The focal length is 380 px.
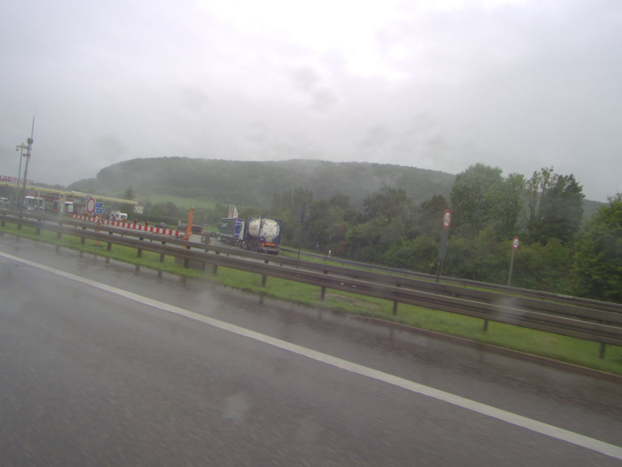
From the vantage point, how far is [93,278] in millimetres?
9148

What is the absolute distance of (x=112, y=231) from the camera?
56.8 ft

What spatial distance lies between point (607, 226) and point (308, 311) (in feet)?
66.9

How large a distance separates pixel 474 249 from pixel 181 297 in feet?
197

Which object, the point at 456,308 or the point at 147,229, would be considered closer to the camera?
the point at 456,308

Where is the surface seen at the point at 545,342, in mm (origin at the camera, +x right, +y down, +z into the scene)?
(5002, 2233, 7827)

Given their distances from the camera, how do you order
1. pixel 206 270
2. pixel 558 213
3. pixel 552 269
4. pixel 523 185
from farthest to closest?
pixel 523 185, pixel 558 213, pixel 552 269, pixel 206 270

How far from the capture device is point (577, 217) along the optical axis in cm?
6600

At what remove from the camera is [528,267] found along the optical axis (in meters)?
52.5

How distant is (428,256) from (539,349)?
63.1m

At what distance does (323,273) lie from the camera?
32.5 ft

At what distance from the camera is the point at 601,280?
65.9ft

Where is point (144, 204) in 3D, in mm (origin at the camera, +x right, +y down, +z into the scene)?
(-6529, -1092, 15607)

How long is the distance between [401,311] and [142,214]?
439 inches

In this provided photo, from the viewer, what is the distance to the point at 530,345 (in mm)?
6689

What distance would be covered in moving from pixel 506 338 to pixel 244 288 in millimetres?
6386

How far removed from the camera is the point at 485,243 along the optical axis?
5530 cm

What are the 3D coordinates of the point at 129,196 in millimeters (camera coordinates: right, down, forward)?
(-7249, -1414, 15943)

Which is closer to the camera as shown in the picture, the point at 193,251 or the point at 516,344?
the point at 516,344

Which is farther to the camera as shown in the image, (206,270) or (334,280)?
(206,270)

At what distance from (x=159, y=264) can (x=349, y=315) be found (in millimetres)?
7496

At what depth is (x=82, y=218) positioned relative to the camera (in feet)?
62.9

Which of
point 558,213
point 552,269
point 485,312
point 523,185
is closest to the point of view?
point 485,312
